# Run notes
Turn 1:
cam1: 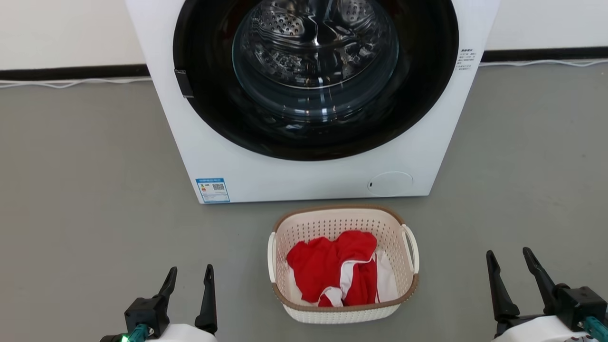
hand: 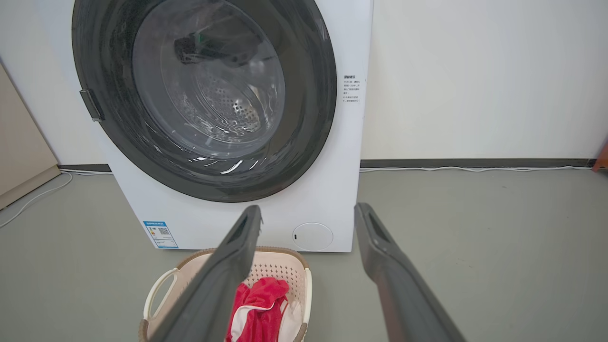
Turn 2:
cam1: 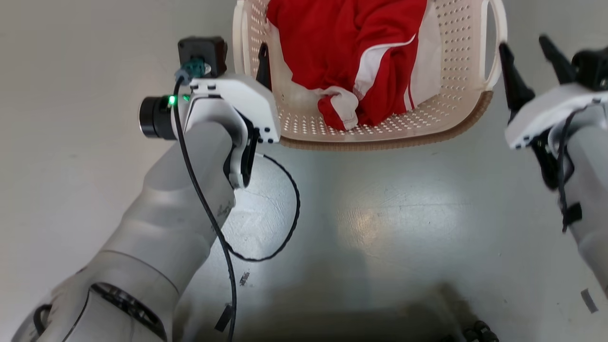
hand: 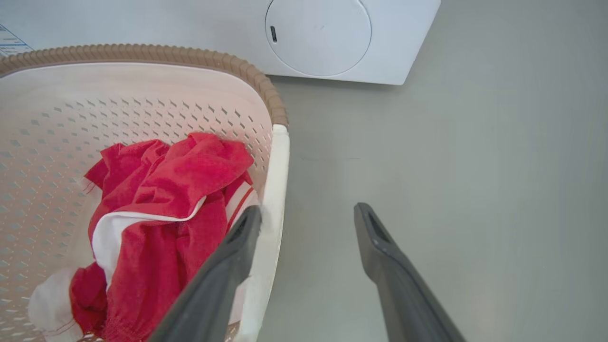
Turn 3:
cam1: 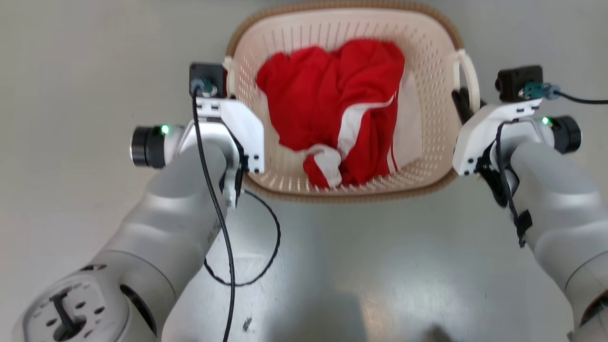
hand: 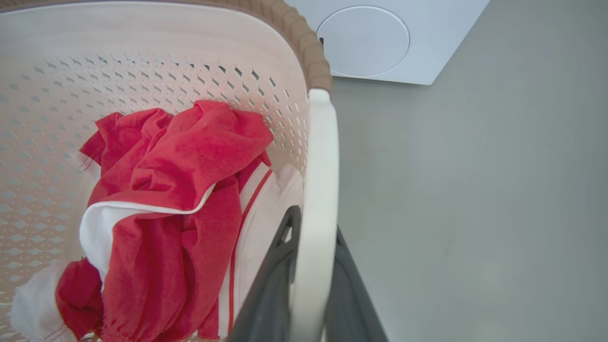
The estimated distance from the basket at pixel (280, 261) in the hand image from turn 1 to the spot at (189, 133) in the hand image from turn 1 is 37 cm.
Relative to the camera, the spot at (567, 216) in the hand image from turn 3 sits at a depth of 21 cm.
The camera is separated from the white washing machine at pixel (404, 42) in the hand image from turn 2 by 24 cm.
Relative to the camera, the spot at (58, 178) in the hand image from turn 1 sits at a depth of 120 cm.
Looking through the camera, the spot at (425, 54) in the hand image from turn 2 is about 34 cm away.
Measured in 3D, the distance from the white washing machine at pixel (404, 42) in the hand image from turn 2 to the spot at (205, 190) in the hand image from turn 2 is 24 cm.
